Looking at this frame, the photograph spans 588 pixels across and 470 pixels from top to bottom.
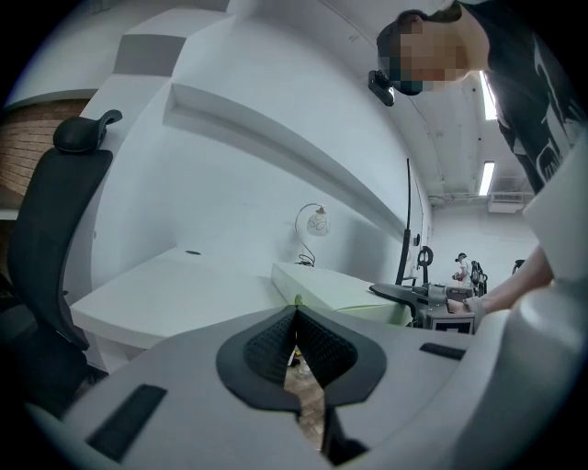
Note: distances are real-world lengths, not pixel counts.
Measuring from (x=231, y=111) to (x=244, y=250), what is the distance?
2.493 ft

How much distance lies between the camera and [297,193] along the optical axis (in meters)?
0.875

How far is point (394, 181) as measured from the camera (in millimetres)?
1417

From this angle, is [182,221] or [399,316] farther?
[182,221]

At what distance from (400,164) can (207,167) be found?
2.292 meters

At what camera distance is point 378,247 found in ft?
4.831

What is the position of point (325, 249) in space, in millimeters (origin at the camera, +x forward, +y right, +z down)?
(1021, 235, 111)

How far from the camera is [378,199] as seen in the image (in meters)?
1.182

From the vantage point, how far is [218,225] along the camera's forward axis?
64.0 cm

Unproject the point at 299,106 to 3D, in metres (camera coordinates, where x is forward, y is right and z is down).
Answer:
(0.684, 0.035, -0.798)

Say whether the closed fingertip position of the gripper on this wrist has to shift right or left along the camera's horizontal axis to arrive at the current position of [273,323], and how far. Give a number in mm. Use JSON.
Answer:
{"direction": "left", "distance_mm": 22}

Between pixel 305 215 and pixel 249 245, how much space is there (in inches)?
16.25

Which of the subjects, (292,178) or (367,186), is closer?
(292,178)

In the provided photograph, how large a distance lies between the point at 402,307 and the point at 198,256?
675mm

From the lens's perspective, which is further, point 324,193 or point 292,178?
point 324,193

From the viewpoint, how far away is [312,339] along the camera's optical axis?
3.31 inches

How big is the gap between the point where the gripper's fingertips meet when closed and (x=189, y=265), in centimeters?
42.7

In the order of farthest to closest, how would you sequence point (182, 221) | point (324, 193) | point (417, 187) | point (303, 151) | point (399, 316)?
point (417, 187) > point (324, 193) > point (303, 151) > point (182, 221) > point (399, 316)

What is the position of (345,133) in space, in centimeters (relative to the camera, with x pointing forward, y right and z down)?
(91.1, 40.4, -79.5)

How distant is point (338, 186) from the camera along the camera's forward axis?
1.081m

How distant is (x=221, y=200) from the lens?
0.644 meters

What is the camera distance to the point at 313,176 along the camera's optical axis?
0.942 metres

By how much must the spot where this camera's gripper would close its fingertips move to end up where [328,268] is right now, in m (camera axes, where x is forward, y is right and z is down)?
(0.934, 0.257, 0.212)

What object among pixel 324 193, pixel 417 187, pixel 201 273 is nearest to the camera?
pixel 201 273

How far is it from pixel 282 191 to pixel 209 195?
0.413 metres

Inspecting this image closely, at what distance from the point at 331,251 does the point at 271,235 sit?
20.01 inches

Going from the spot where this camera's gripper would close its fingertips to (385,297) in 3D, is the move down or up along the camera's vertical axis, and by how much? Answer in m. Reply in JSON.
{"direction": "down", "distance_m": 0.054}
